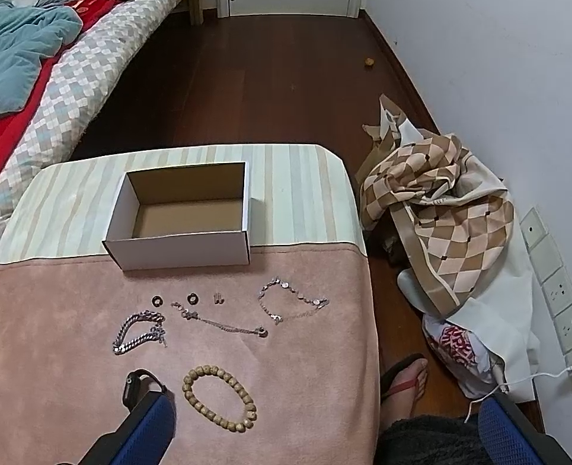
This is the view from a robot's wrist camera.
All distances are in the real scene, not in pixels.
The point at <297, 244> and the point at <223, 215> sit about 11.6cm from each other.
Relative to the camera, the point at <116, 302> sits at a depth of 43.5cm.
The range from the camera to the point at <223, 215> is 51.8cm.
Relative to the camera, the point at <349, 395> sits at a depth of 36.9cm.
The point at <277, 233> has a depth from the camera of 50.1cm.
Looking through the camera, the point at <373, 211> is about 86.8cm away.
